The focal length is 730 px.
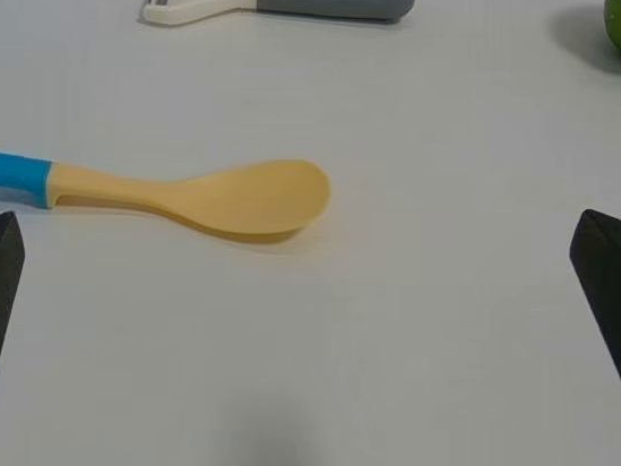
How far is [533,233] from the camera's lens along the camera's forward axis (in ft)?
0.944

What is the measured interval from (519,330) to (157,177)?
146 millimetres

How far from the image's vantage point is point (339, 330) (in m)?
0.238

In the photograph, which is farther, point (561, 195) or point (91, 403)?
point (561, 195)

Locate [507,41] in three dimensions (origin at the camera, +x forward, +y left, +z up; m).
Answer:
(0.409, -0.105, 0.103)

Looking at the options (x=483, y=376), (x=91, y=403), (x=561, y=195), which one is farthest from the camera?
(x=561, y=195)

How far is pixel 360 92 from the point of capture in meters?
0.351

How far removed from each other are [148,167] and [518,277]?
14.7 centimetres

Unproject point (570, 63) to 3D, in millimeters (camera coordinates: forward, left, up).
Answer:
(396, -134, 88)

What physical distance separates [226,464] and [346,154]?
155 mm

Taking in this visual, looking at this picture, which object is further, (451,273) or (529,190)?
(529,190)

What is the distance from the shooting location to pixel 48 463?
18.9 centimetres

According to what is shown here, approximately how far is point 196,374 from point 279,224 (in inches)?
2.72

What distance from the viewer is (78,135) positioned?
0.989 feet

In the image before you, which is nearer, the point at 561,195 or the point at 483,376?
the point at 483,376

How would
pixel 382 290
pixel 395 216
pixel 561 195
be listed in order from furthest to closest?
pixel 561 195 → pixel 395 216 → pixel 382 290

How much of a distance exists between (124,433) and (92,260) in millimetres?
71

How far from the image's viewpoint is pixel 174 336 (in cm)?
22.8

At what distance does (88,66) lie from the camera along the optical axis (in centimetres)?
34.3

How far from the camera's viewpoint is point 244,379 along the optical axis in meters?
0.218

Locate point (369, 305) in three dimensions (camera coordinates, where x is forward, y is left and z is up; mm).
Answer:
(248, -19, -25)

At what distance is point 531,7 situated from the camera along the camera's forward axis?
1.463 feet

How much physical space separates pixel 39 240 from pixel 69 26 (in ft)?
0.529
